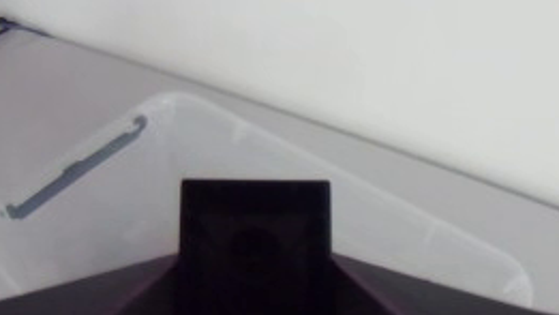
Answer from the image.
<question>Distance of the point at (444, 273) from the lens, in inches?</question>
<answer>Close to 10.6 inches.</answer>
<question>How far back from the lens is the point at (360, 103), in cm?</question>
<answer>Estimated at 58.6 centimetres.</answer>
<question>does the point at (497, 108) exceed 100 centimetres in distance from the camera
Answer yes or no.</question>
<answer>No.</answer>
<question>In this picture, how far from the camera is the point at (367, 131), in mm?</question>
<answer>It's 606 millimetres away.</answer>
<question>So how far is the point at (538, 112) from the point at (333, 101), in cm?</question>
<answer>About 25.1 centimetres, straight-line.</answer>
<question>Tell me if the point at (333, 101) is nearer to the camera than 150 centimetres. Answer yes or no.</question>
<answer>Yes.</answer>
